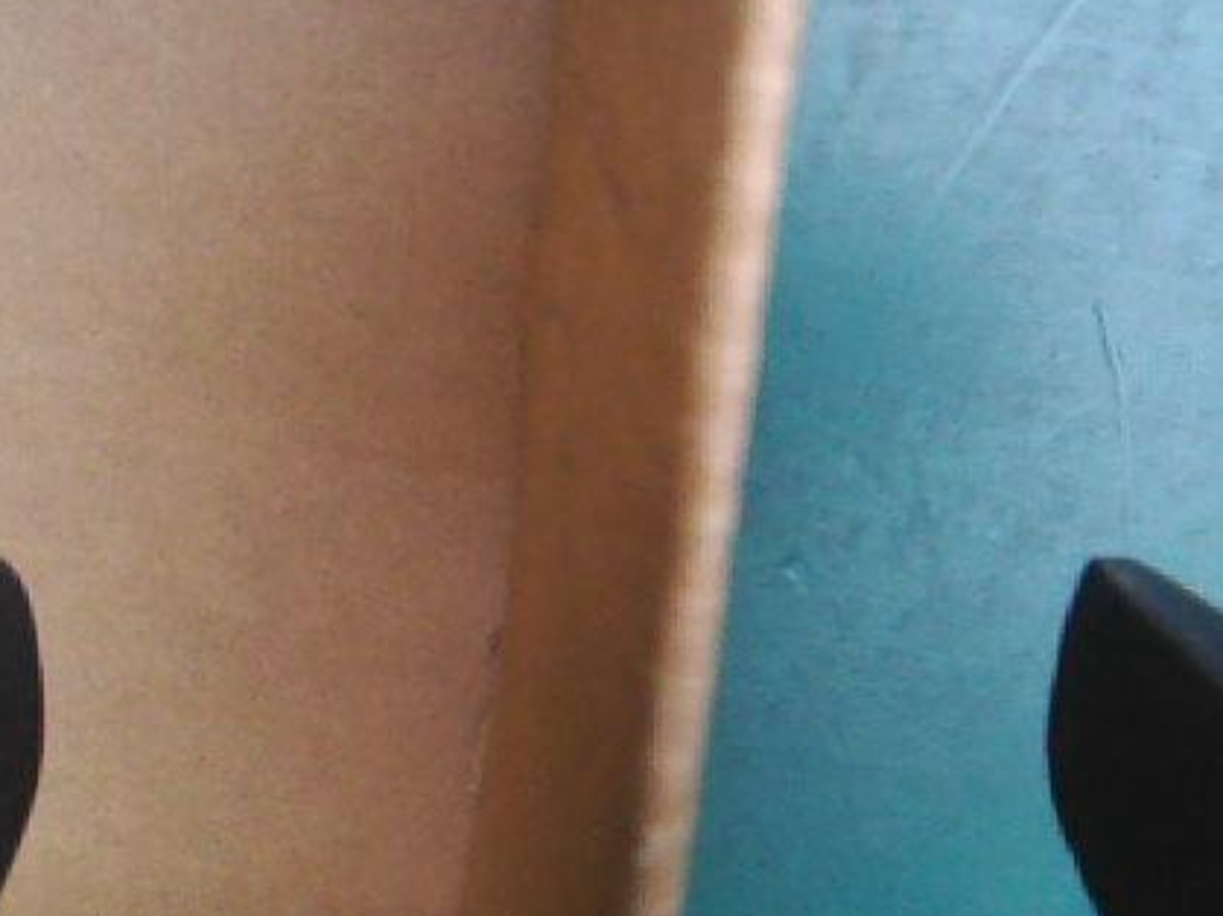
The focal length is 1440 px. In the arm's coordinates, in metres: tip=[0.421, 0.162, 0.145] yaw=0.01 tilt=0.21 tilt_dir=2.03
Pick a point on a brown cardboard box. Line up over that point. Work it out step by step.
Brown cardboard box: pixel (194, 103)
Going straight down, the gripper lands at: (580, 453)
Gap right in the picture ≈ -0.049 m
Gap up in the picture ≈ 0.042 m
Picture right, in the arm's axes = (cos(yaw), sin(yaw)) = (cos(0.01), sin(0.01)) = (1.000, 0.010)
Picture up, in the arm's axes = (-sin(yaw), cos(yaw)) = (-0.010, 1.000)
Move = gap right · picture right + gap up · picture up = -0.049 · (1.000, 0.010) + 0.042 · (-0.010, 1.000) = (-0.049, 0.042) m
New position = tip + move = (0.421, 0.162) + (-0.049, 0.042) = (0.372, 0.204) m
Distance to move = √((-0.049)² + 0.042²) = 0.065 m
Already lined up (within 0.02 m)? 0.065 ≥ 0.02, so no
